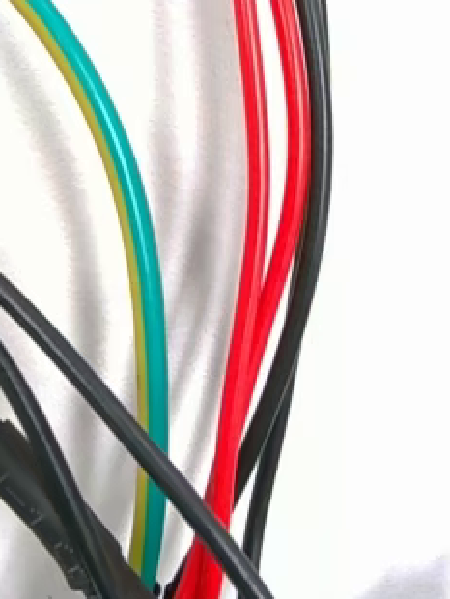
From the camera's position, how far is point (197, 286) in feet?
0.308

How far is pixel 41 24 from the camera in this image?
0.078 meters

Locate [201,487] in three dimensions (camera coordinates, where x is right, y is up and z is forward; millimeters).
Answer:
(-3, -24, 99)

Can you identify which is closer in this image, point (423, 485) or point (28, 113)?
point (28, 113)

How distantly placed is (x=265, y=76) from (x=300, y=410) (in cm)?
4.2

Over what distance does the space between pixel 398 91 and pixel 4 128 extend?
4.8 centimetres

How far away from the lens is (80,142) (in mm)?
87

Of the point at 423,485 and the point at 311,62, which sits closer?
the point at 311,62

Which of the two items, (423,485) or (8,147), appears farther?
(423,485)

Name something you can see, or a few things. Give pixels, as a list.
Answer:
- red wires [253, 149]

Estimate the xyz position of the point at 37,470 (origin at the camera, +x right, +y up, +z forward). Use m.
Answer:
(-0.018, -0.017, 0.073)

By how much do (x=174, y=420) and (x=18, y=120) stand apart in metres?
0.042

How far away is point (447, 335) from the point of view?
102mm

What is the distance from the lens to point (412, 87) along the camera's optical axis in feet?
0.309

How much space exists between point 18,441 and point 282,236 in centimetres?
3.7

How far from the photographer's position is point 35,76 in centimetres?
8.5

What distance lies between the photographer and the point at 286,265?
0.088m

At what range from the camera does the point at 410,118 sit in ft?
0.312
